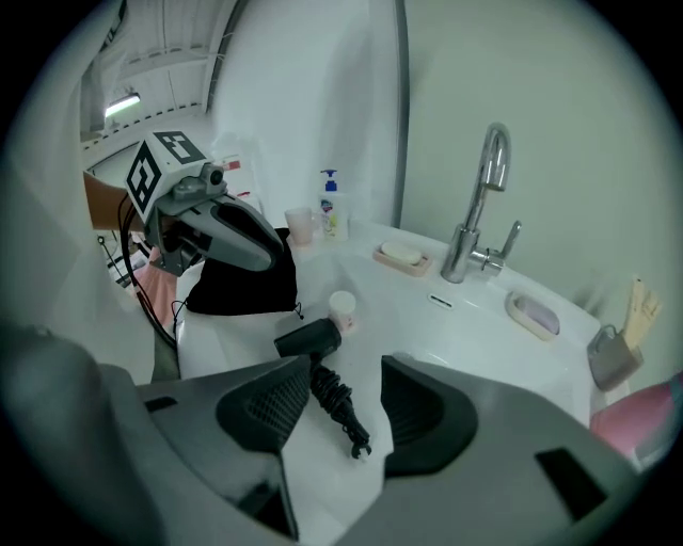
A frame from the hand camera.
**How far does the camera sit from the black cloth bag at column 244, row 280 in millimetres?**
333

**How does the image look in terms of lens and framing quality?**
It has a strong fisheye look with dark rounded corners, and the sink area is reasonably clear.

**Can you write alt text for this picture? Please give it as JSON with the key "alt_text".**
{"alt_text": "Wide-angle view from a grey gripper over a white sink holding a black hair dryer with a wrapped cord, with a second gripper near a black bag."}

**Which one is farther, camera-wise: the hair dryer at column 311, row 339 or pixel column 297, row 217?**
pixel column 297, row 217

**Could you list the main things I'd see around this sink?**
There is a chrome faucet, a pump bottle, a cup, soap in a dish, a black hair dryer, a black bag and grey grippers.

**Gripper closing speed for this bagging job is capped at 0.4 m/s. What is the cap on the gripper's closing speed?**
0.4 m/s

